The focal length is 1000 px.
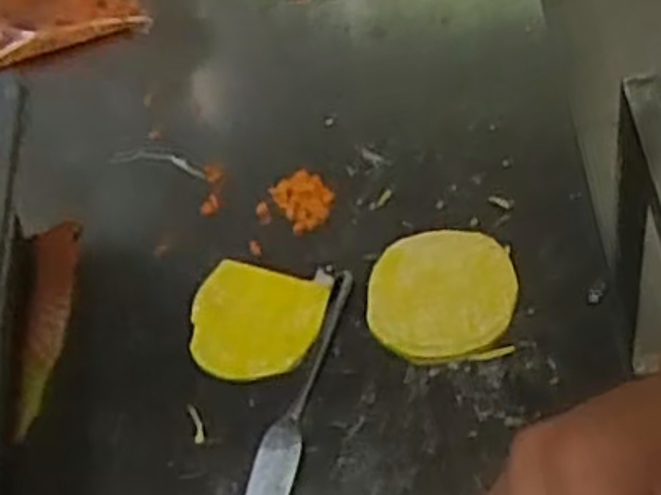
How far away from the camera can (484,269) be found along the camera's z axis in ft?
1.588

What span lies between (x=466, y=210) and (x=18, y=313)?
0.748ft

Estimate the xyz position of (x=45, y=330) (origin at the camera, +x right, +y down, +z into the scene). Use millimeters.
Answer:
(-139, 42, 512)

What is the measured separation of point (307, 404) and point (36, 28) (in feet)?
1.128

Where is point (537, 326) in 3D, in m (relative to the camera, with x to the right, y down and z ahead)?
(0.097, 0.037, 0.459)

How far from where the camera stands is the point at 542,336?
17.87 inches

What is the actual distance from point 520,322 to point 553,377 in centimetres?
3.4

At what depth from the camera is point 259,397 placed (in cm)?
46.0

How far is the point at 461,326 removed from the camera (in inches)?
18.24

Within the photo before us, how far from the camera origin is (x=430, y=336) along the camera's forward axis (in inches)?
18.21

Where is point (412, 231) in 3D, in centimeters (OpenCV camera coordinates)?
(4.3, -0.8, 50.9)

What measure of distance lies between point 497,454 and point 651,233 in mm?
596

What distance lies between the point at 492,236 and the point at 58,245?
0.777ft

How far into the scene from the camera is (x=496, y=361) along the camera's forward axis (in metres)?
0.449

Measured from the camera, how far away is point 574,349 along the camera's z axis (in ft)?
1.463

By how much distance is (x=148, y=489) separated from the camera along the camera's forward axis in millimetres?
438

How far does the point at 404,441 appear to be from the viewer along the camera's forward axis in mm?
429

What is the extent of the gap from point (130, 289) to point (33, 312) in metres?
0.051
